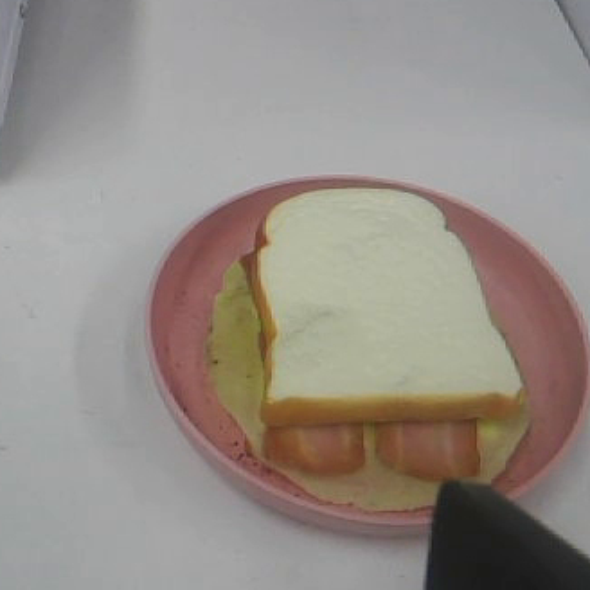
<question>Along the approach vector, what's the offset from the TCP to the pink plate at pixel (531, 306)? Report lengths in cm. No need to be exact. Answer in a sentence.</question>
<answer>The gripper's remaining advance to be level with the pink plate at pixel (531, 306) is 32 centimetres.</answer>
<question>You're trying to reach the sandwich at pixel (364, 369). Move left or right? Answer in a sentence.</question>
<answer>Compared with the jaws, the sandwich at pixel (364, 369) is off to the right.</answer>
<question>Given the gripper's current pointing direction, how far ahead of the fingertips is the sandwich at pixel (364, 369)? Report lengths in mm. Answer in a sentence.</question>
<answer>The gripper's remaining advance to be level with the sandwich at pixel (364, 369) is 249 millimetres.</answer>
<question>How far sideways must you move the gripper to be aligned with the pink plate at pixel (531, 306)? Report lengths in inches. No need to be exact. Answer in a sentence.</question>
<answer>Measured sideways from the fingers, the position of the pink plate at pixel (531, 306) is 7 inches to the right.</answer>
